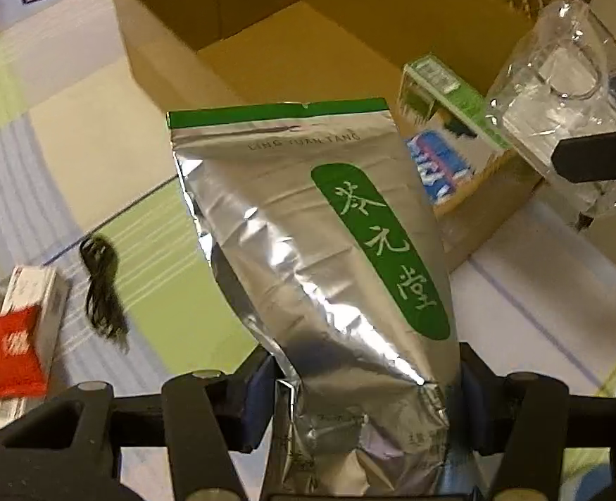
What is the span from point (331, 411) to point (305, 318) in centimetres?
2.3

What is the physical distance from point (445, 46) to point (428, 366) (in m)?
0.37

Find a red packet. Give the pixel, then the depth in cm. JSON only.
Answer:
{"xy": [15, 351], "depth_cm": 29.9}

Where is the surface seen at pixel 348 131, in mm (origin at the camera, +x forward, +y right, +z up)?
(158, 12, 36)

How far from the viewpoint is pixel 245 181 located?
13.8 centimetres

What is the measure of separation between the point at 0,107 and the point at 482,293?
0.49 m

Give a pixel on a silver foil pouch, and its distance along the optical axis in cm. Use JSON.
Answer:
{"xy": [322, 256], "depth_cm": 12.7}

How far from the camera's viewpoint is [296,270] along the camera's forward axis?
12.6 cm

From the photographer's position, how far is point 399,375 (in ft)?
0.38

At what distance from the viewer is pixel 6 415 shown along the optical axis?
0.961ft

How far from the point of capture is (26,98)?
46.4 cm

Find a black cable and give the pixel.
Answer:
(103, 290)

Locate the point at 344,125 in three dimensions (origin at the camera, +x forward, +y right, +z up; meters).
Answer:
(0.160, 0.011, 0.039)

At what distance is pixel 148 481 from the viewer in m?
0.30

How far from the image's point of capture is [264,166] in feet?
0.46

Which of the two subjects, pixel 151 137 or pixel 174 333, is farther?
pixel 151 137

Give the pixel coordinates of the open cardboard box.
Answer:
(152, 10)

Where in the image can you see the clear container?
(560,87)

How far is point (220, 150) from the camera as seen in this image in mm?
143

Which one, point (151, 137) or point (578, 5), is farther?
point (151, 137)

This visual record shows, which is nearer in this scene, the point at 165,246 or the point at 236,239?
the point at 236,239

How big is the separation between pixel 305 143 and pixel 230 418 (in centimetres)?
8.2

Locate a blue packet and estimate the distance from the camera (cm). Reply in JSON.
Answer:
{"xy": [440, 165], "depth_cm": 38.5}
